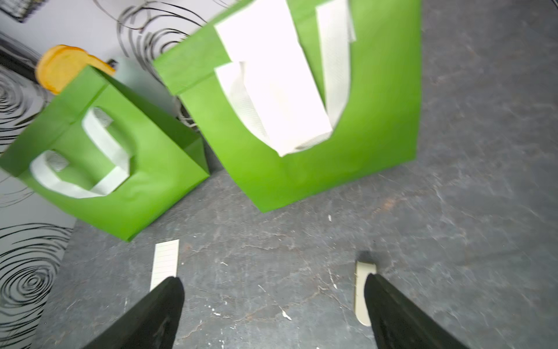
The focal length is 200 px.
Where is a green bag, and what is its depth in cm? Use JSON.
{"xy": [165, 164], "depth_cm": 36.4}
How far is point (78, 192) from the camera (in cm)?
32.9
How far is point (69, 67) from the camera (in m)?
0.390
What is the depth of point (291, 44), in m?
0.197
